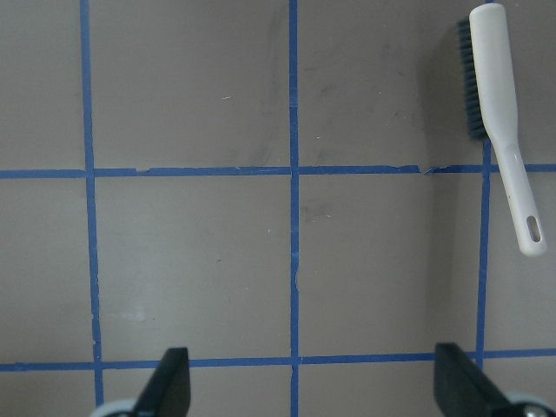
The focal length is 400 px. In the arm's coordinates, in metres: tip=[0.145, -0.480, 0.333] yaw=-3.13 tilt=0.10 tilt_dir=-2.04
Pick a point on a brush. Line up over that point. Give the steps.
Brush: pixel (491, 102)
Going straight down, the gripper lands at: (279, 252)
Gap right in the image ≈ 0.232 m
Gap up in the image ≈ 0.166 m
Image right, in the arm's axes = (cos(yaw), sin(yaw)) = (cos(-3.13), sin(-3.13)) = (-1.000, -0.012)
Image up, in the arm's axes = (-sin(yaw), cos(yaw)) = (0.012, -1.000)
Move = gap right * image right + gap up * image up = 0.232 * (-1.000, -0.012) + 0.166 * (0.012, -1.000) = (-0.230, -0.169) m
Target = tip + move = (0.145, -0.480) + (-0.230, -0.169) = (-0.085, -0.649) m
Distance to move = sqrt((-0.230)^2 + (-0.169)^2) = 0.285 m
Lined up before moving (within 0.02 m)? 0.285 >= 0.02, so no
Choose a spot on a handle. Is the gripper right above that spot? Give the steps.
Handle: pixel (532, 242)
Going straight down, the gripper lands at: (279, 252)
Gap right in the image ≈ 0.258 m
Gap up in the image ≈ 0.014 m
Image right, in the arm's axes = (cos(yaw), sin(yaw)) = (cos(-3.13), sin(-3.13)) = (-1.000, -0.012)
Image up, in the arm's axes = (-sin(yaw), cos(yaw)) = (0.012, -1.000)
Move = gap right * image right + gap up * image up = 0.258 * (-1.000, -0.012) + 0.014 * (0.012, -1.000) = (-0.258, -0.017) m
Target = tip + move = (0.145, -0.480) + (-0.258, -0.017) = (-0.113, -0.497) m
Distance to move = sqrt((-0.258)^2 + (-0.017)^2) = 0.259 m
Lined up (within 0.02 m)? 0.259 >= 0.02, so no
